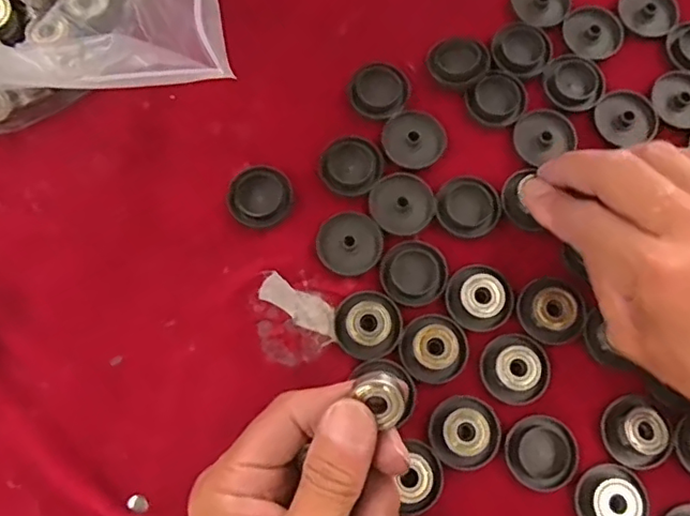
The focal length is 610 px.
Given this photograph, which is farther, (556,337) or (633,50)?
(633,50)

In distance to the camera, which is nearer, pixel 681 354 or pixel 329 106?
pixel 681 354

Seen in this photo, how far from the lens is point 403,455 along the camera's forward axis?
0.236 metres

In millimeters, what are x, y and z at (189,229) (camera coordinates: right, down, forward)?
(-81, -15, 320)

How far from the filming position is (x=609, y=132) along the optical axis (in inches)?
13.01

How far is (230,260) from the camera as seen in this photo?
1.030 feet

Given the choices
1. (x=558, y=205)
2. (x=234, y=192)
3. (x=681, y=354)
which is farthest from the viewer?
(x=234, y=192)

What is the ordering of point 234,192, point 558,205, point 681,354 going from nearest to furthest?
point 681,354 < point 558,205 < point 234,192

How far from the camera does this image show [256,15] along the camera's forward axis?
343 millimetres

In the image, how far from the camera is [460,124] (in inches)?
13.02

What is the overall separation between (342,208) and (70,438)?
17.3cm

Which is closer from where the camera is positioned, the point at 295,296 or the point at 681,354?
the point at 681,354

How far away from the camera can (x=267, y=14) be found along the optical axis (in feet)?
1.130

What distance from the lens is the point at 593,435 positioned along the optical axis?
29.2 cm

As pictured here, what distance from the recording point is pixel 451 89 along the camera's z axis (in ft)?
1.093

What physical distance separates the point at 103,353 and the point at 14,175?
0.112 metres

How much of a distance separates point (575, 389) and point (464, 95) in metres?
0.162

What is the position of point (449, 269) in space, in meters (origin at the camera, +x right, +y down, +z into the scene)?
(0.053, 0.006, 0.312)

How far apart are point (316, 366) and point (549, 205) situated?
137 mm

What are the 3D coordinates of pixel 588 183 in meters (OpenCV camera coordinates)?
(0.108, -0.033, 0.273)

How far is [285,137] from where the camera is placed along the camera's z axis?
32.9cm

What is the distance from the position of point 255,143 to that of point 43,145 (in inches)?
4.56

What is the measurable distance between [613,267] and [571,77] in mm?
137
